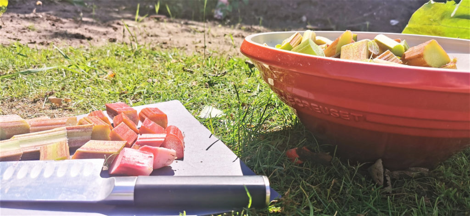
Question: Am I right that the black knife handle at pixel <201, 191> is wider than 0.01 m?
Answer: Yes.

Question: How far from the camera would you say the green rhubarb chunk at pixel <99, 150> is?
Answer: 0.454 m.

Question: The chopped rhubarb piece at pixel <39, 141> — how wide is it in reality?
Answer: 0.026 m.

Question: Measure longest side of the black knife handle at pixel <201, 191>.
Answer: 0.112 m.

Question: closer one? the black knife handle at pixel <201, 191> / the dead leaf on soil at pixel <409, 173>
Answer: The black knife handle.

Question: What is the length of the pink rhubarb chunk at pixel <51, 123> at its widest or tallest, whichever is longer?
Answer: 0.049 m.

